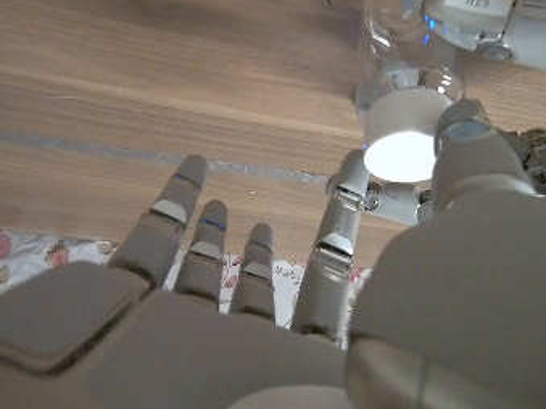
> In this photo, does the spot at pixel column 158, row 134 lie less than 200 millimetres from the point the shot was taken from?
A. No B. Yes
A
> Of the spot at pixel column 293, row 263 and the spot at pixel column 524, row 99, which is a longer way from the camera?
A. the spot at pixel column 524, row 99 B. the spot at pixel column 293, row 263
B
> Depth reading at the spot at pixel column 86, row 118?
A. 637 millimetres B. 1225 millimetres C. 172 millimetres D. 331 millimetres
D
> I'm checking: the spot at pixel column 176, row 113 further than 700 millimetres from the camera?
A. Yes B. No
B
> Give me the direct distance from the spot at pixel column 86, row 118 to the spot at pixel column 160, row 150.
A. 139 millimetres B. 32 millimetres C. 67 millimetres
C
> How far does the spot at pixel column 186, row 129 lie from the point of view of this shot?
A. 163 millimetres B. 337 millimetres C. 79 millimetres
B
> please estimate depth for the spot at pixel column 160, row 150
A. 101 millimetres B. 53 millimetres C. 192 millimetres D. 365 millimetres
D
